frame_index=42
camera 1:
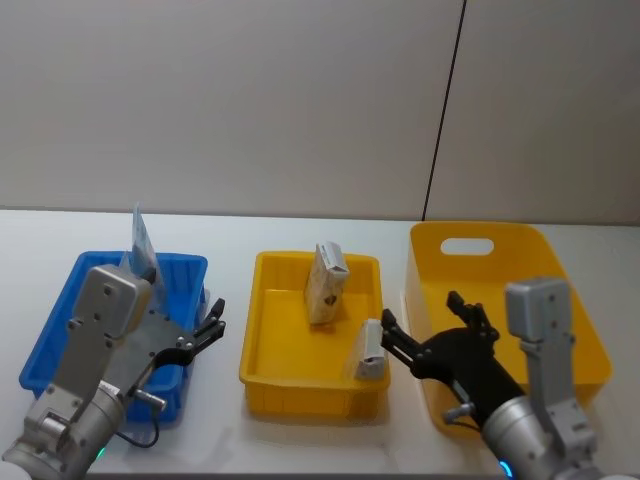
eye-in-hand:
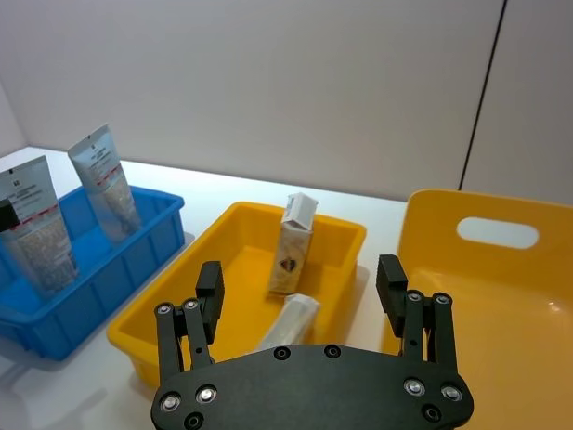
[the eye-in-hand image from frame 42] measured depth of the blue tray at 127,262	42cm
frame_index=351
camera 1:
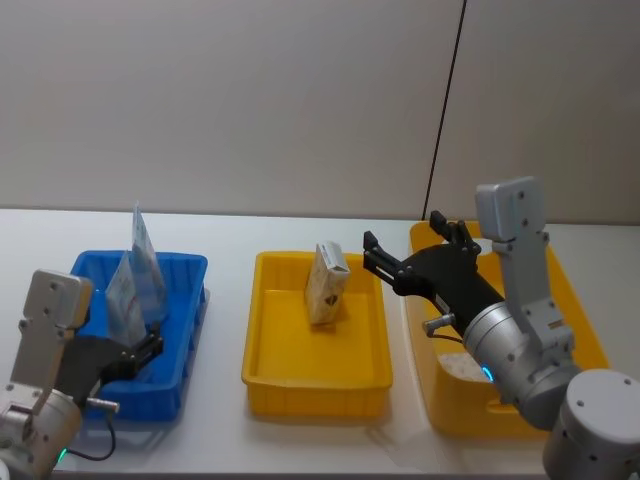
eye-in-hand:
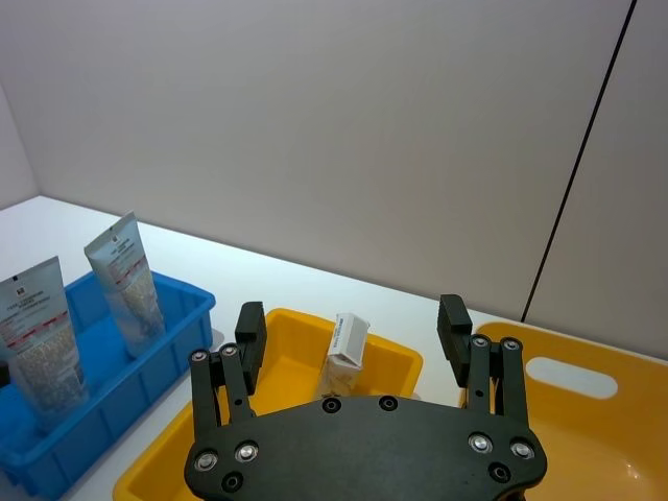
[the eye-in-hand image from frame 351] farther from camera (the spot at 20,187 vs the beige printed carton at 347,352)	the spot at 20,187
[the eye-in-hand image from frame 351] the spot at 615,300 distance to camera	52cm
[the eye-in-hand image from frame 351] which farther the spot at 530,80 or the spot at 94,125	the spot at 94,125
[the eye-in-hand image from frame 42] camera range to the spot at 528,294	42cm
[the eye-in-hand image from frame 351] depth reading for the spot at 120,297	42cm
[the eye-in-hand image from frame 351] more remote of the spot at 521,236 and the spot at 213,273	the spot at 213,273
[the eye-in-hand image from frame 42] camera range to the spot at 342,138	59cm
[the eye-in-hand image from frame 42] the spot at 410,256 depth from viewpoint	45cm
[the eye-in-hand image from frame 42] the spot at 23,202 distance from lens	35cm
